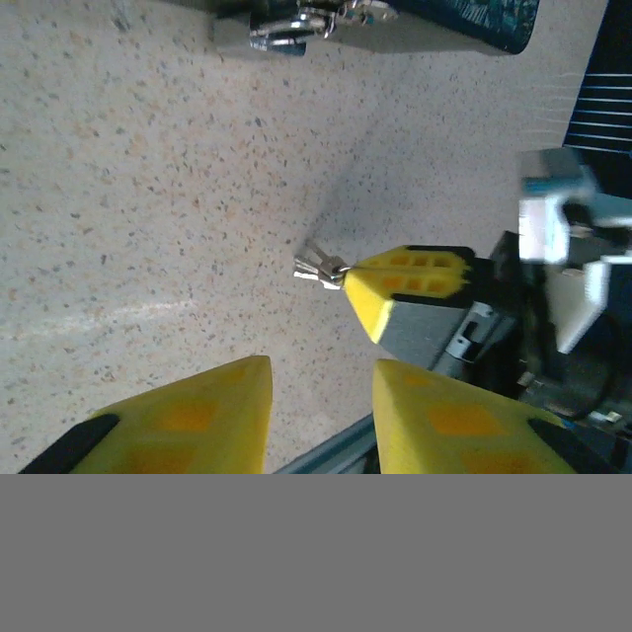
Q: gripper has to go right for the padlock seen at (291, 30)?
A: nope
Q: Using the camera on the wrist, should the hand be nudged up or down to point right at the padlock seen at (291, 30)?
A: up
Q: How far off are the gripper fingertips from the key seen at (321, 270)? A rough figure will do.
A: 0.17m
